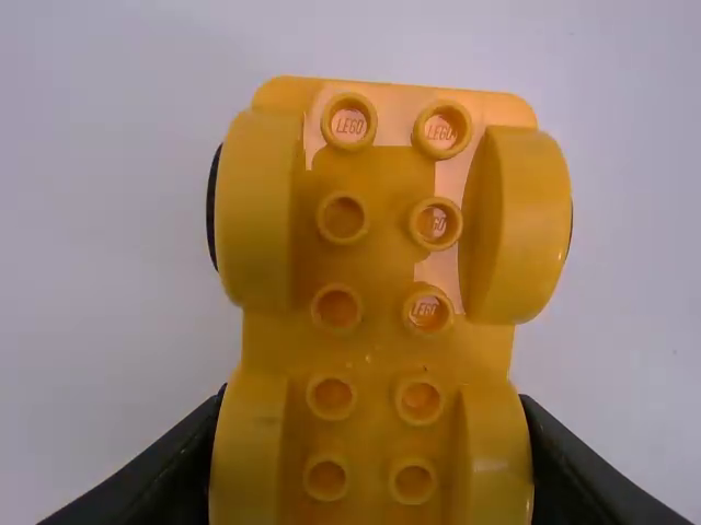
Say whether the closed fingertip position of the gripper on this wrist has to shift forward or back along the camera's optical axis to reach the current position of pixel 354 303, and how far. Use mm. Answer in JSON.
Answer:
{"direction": "back", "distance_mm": 18}

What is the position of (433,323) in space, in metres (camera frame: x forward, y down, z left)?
(0.078, 0.010, -0.013)

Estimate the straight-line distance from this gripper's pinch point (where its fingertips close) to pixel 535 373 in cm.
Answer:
11.4

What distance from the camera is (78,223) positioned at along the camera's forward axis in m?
0.177

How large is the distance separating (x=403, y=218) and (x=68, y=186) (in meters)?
0.164

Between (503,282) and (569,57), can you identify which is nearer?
(503,282)

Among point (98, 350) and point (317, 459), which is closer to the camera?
point (317, 459)

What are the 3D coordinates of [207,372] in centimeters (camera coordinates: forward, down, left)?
(18.4, 4.6, 6.6)

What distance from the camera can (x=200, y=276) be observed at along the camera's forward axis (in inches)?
7.03

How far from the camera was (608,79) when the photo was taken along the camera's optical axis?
0.539 feet

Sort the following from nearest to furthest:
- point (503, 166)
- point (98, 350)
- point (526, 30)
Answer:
point (503, 166) → point (526, 30) → point (98, 350)

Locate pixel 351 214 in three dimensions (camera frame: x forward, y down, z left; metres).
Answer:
(0.074, -0.009, 0.002)

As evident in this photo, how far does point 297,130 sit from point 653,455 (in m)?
0.209

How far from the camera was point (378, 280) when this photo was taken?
0.076m

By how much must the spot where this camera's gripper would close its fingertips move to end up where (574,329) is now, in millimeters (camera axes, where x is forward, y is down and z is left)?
(84, -8, -90)

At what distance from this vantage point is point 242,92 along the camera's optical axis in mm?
168

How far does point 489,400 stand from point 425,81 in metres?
0.131

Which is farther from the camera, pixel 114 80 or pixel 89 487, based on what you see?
pixel 89 487

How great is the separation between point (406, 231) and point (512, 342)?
29 millimetres

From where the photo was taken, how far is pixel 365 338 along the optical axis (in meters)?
0.078

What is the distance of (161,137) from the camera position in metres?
0.171

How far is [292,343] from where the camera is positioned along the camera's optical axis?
0.078 m

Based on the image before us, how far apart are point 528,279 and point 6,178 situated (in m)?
0.207

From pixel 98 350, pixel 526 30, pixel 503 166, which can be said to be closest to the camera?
pixel 503 166

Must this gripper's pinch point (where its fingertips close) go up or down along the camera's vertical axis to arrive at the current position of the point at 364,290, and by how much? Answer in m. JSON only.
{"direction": "up", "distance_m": 0.030}

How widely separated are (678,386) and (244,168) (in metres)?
0.203

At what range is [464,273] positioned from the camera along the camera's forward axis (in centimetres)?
7.6
